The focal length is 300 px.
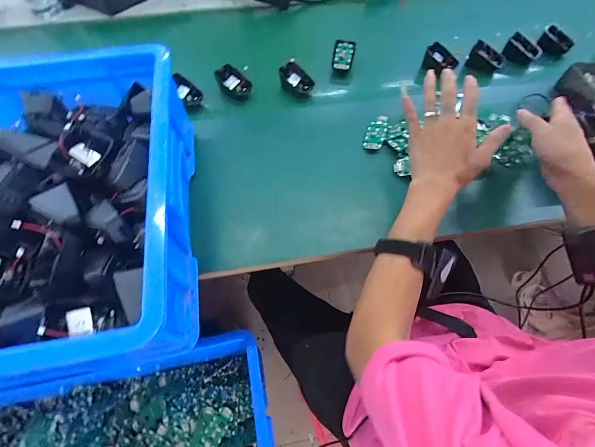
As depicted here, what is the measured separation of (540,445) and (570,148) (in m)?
0.374

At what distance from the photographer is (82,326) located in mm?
304

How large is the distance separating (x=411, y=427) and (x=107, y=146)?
429 mm

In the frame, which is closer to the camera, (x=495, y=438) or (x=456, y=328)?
(x=495, y=438)

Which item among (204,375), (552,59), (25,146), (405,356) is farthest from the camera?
(552,59)

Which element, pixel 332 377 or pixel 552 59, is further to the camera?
pixel 552 59

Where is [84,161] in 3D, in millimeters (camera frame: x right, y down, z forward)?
(-257, -75, 367)

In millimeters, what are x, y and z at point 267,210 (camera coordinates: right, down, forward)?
(-67, -30, 692)

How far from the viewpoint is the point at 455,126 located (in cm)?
40.4

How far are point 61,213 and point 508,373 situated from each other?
52.6 cm

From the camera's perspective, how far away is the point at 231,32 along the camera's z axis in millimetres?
885

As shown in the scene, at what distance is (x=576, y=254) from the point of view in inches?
14.01

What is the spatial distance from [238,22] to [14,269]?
32.21 inches

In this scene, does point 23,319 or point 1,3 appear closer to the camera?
point 23,319

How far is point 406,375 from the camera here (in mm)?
243

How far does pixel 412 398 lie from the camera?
0.722ft

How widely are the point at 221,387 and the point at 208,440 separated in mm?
83

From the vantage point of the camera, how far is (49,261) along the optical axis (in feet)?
1.033

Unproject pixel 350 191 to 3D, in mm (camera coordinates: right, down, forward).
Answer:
(126, -76, 713)

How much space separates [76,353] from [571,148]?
0.564m

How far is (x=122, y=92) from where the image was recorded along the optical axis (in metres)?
0.447

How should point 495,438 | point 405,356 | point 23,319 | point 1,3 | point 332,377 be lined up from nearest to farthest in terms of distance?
point 495,438, point 405,356, point 23,319, point 332,377, point 1,3

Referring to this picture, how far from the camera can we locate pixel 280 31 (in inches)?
34.39
